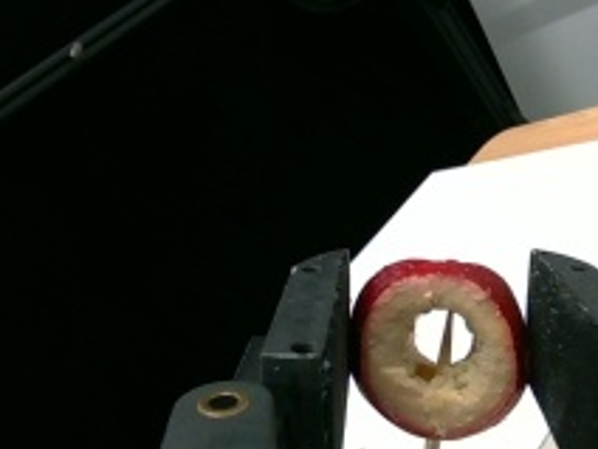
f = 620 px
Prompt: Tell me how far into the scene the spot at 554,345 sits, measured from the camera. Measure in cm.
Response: 8.3cm.

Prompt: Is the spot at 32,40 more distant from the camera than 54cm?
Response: Yep.

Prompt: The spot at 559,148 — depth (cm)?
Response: 47.1cm.

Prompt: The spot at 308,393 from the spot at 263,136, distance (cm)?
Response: 130.3cm.

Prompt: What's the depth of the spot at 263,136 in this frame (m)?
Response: 1.355m.

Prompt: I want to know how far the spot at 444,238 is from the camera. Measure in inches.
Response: 19.0in.

